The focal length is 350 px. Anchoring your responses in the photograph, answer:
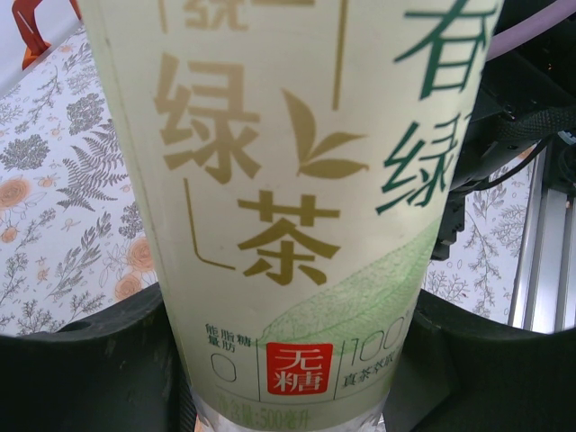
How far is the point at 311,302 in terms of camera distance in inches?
2.44

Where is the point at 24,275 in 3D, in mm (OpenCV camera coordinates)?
(-281, 64, 378)

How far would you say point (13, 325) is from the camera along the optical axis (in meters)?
0.35

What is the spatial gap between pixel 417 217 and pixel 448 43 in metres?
0.03

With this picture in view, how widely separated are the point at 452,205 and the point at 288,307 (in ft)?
0.89

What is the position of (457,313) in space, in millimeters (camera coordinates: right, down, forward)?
(42, 24, 86)

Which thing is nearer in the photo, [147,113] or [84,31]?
[147,113]

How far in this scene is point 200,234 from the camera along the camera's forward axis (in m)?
0.06

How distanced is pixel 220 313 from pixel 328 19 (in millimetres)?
51

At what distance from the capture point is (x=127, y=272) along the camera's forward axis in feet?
1.25

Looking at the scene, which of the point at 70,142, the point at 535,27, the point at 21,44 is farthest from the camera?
the point at 21,44

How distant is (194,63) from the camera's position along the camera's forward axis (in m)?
0.04

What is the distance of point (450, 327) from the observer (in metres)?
0.08

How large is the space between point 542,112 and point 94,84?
1.781ft

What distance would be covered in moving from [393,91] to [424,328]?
5.7 centimetres

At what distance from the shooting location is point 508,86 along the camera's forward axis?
17.2 centimetres

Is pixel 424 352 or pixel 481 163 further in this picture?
pixel 481 163

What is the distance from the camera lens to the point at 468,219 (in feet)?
1.34

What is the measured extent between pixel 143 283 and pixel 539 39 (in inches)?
14.76

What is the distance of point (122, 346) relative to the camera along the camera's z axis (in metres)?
0.07

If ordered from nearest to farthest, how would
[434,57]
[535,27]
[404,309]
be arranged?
[434,57]
[404,309]
[535,27]

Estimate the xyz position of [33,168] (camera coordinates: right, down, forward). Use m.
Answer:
(-0.317, -0.061, 0.440)

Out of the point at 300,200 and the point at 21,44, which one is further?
the point at 21,44
